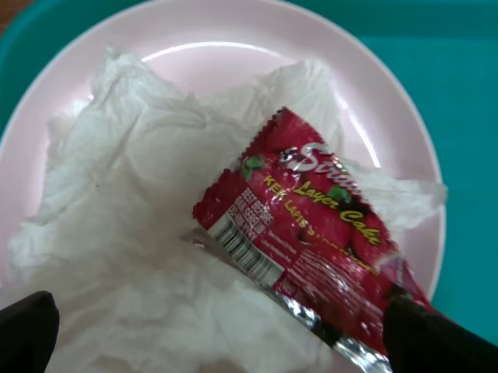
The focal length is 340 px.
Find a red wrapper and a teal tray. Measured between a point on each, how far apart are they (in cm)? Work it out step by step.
Red wrapper: pixel (283, 211), depth ≈ 12.7 cm
Teal tray: pixel (468, 52), depth ≈ 15.9 cm
Difference across the image ≈ 11.8 cm
Depth difference = 15.9 - 12.7 = 3.2 cm
Distance = √(difference across the image² + depth difference²) = √(11.8² + 3.2²) = 12.2 cm
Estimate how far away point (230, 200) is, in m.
0.134
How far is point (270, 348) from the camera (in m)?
0.152
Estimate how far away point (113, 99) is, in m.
0.154
